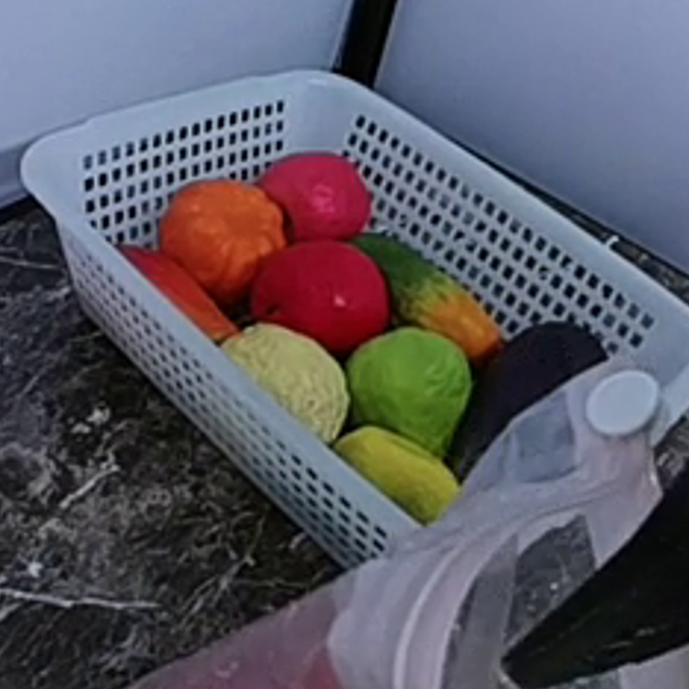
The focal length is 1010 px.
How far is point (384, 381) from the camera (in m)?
0.525
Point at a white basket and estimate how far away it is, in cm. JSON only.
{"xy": [107, 175], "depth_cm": 58.3}
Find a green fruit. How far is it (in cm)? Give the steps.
Location: (407, 375)
Opposite edges: (351, 358), (464, 406)
Apparent size = √((464 − 351)² + (406 − 358)²) = 123 px
True size ≈ 6.6 cm
Depth = focal length × true size / apparent size = 1010 × 6.6 / 123 = 54.2 cm
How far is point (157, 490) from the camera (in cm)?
50.3
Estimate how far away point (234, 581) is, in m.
0.469
